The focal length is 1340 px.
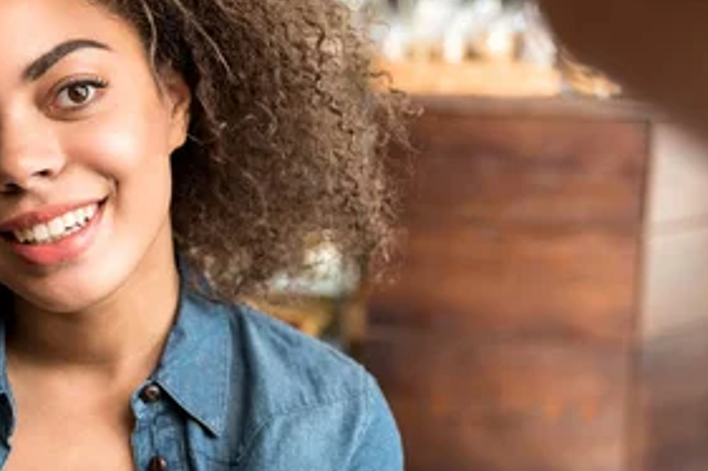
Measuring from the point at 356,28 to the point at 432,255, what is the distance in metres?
1.76

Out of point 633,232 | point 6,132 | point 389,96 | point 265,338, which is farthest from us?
point 633,232

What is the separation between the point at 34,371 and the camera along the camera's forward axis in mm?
1259

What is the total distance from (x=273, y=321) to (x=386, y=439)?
6.9 inches

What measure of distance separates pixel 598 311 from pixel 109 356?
2140 millimetres

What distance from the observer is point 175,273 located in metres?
1.31

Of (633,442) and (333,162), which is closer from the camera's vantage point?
(333,162)

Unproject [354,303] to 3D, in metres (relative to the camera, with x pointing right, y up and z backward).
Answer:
(0.00, -0.17, -3.35)

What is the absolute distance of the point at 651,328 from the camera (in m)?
3.26

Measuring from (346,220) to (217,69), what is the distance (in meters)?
0.28

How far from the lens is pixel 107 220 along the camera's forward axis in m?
1.15

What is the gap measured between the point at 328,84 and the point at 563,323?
1967 millimetres

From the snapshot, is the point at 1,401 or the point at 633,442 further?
the point at 633,442

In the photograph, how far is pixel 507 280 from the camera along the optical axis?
10.6 ft

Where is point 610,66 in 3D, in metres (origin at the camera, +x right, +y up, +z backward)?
(0.07, 0.05, -0.37)

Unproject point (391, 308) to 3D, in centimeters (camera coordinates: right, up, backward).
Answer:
(9, -18, -329)

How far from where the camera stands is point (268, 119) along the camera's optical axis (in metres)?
1.33

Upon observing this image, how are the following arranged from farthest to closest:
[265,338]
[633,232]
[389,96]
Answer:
[633,232] → [389,96] → [265,338]

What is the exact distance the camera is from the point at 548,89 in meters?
3.29

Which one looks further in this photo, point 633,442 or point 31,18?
point 633,442

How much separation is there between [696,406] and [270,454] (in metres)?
2.44

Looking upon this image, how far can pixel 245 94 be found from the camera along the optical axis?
1.32 meters

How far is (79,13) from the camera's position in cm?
115
